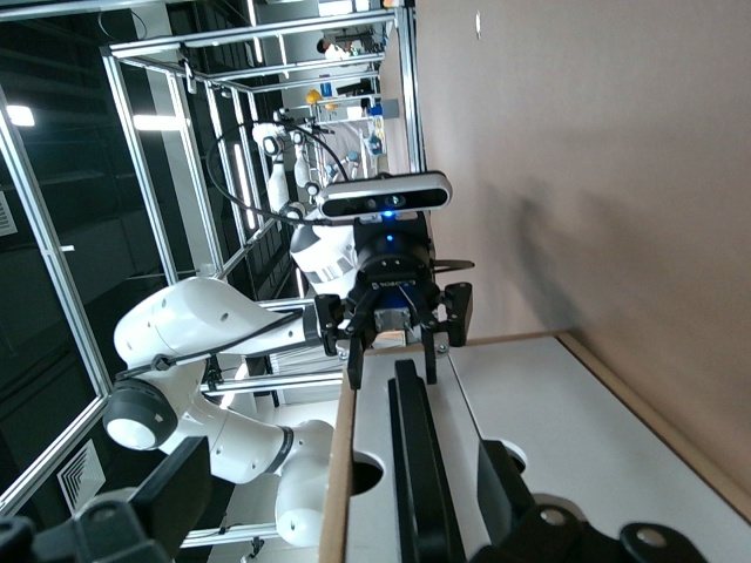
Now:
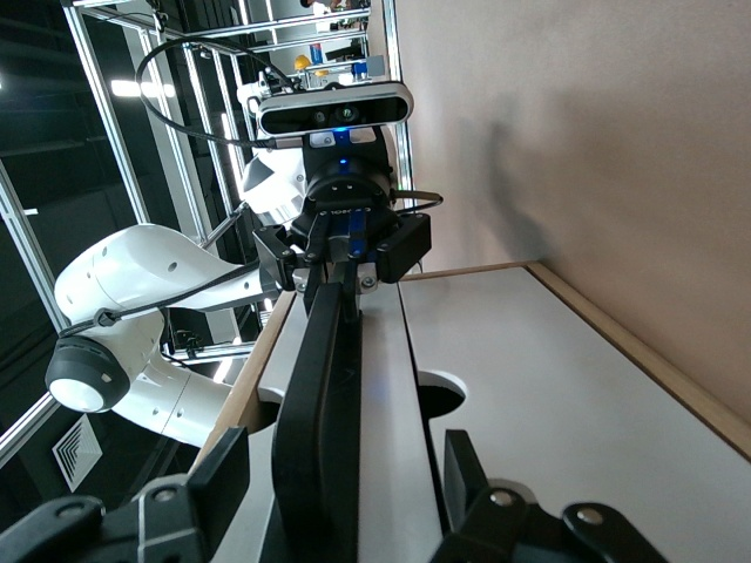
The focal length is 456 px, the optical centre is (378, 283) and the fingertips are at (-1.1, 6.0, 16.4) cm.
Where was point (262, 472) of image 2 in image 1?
[379, 533]
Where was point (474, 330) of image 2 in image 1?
[522, 400]
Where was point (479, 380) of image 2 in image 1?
[535, 450]
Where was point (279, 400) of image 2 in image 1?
[376, 464]
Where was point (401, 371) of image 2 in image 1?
[470, 438]
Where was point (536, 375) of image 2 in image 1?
[581, 447]
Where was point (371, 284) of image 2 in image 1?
[444, 350]
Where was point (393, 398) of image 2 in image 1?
[469, 464]
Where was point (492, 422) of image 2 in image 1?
[551, 488]
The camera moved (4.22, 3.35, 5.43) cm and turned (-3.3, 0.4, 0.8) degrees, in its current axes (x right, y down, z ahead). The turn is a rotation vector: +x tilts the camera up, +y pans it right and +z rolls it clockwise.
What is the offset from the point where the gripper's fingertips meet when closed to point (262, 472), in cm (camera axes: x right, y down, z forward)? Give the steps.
Match in image 1: (379, 533)
Lens distortion: small
With the camera's turn undone = (379, 533) rotated by (3.3, -0.4, -0.8) degrees = (379, 500)
Disparity in x = 379 - 262 = 117 px
Pixels from centre = 379 - 378 = 1 px
Depth = (focal length × move right - pixels from centre × move ahead) / disparity = (456 × 4.22 - 1 × 5.43) / 117 = (1924.32 - 5.43) / 117 = 1918.89 / 117 = 16.4 cm
Right of the camera = (x - centre x) × depth / focal length = (262 - 378) × 16.4 / 456 = -4.2 cm
Down from the camera = (y - centre y) × depth / focal length = (472 - 283) × 16.4 / 456 = 6.8 cm
Offset = (right, down, depth) - fingertips = (-4.2, 6.8, 16.4) - (-1.1, 6.0, 16.4) = (-3.1, 0.8, 0.0) cm
Between the fingers? maybe
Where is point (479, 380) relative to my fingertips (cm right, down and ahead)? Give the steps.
Match in image 1: (535, 450)
Lens distortion: small
With the camera's turn undone = (535, 450) rotated by (3.3, -0.4, -0.8) degrees = (531, 418)
Disparity in x = 531 - 479 = 52 px
Pixels from centre = 531 - 378 = 153 px
Depth = (focal length × move right - pixels from centre × move ahead) / disparity = (456 × 4.22 - 153 × 5.43) / 52 = (1924.32 - 830.79) / 52 = 1093.53 / 52 = 21.0 cm
Right of the camera = (x - centre x) × depth / focal length = (479 - 378) × 21.0 / 456 = 4.7 cm
Down from the camera = (y - centre y) × depth / focal length = (380 - 283) × 21.0 / 456 = 4.5 cm
Offset = (right, down, depth) - fingertips = (4.7, 4.5, 21.0) - (-1.1, 6.0, 16.4) = (5.8, -1.5, 4.6) cm
Between the fingers? no
